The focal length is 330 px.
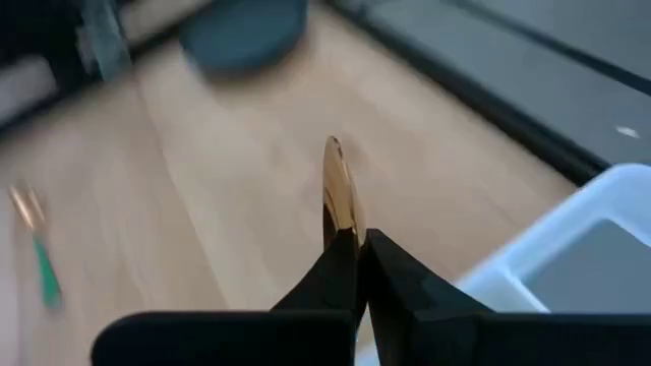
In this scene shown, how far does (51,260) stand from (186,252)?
16.5cm

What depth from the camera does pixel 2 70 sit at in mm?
579

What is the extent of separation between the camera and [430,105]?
13.73 inches

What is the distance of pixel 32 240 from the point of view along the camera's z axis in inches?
14.78

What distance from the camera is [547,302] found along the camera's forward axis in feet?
0.758

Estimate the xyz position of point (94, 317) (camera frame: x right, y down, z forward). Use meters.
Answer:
(-0.220, 0.125, 0.308)

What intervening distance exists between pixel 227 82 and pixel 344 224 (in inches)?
15.63

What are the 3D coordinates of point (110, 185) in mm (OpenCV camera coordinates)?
(-261, 1, 395)

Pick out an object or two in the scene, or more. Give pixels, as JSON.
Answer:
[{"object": "spoon", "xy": [338, 193]}]

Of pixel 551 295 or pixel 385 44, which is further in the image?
pixel 385 44

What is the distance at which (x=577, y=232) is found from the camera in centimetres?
24.6

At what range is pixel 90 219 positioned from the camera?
37.3 cm

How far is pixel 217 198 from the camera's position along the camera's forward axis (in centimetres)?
34.8

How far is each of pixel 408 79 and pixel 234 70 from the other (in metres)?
0.233

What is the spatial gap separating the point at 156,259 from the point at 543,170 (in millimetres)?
370

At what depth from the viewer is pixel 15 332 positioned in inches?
12.52

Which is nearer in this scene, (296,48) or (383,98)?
(383,98)

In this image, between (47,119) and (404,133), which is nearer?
(404,133)
